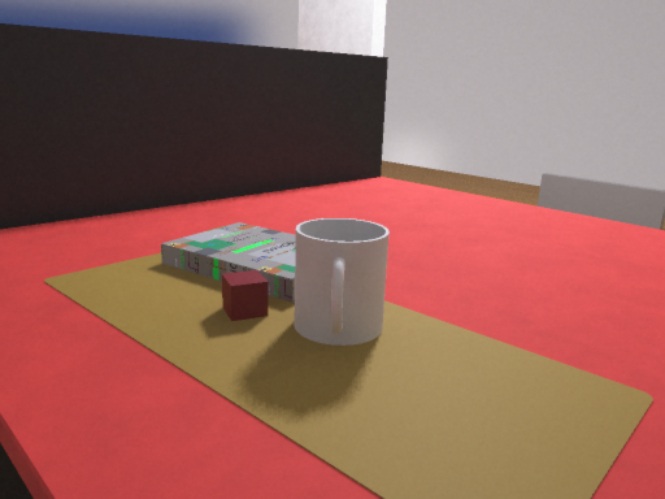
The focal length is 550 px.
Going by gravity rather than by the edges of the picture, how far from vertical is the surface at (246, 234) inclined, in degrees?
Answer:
90
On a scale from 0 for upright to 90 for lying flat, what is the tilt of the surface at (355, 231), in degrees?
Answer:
0
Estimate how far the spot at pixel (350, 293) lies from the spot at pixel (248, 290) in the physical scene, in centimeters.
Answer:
11.3
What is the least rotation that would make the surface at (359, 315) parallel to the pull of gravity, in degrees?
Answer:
0
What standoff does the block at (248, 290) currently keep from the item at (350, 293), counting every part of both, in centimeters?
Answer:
3.0
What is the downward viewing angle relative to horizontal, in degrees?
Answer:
17
